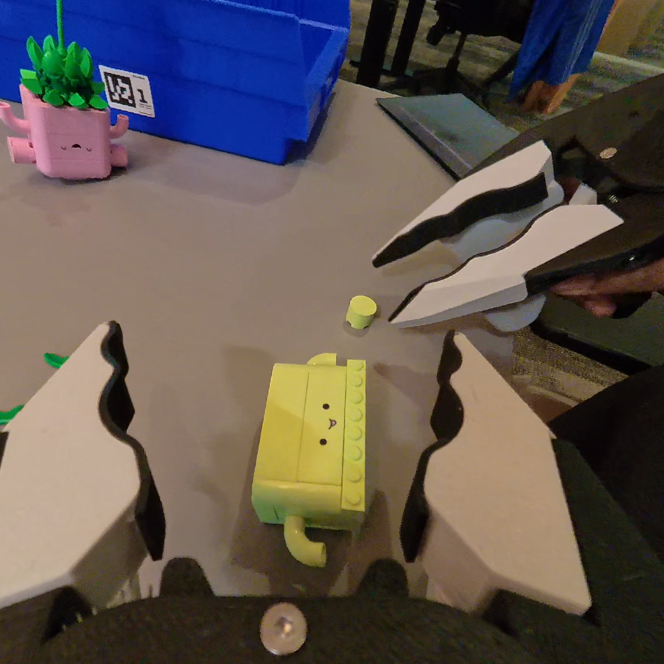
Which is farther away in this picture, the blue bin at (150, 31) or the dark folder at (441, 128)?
The dark folder, I'd say.
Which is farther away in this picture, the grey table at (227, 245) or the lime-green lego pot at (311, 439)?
The grey table, I'd say.
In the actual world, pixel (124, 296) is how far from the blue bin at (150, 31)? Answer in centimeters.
Close to 19.4 cm.
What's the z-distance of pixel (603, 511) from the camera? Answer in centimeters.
Maybe 7.3 cm.
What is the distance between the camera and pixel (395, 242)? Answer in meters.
Approximately 0.237 m.
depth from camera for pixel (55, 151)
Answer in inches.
It's about 10.0 in away.
